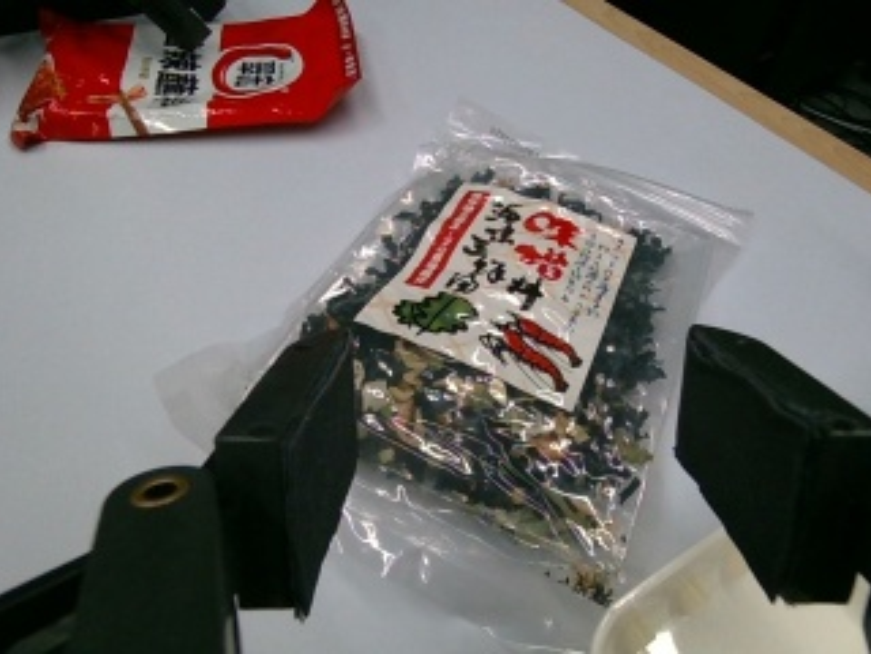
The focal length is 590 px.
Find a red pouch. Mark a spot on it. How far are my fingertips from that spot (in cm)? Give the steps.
Where the fingertips would meet: pixel (514, 361), depth ≈ 11.2 cm
Red pouch: pixel (121, 85), depth ≈ 39.0 cm
Ahead = object depth - fingertip depth = 39.0 - 11.2 = 27.8 cm
Right of the fingertips ≈ -23.9 cm
Down from the fingertips ≈ -16.6 cm
Distance = √(ahead² + right² + down²) = √(27.8² + (-23.9)² + (-16.6)²) = 40.2 cm
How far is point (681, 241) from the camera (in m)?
0.33
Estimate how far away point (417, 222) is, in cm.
31.0
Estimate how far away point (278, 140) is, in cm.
37.8
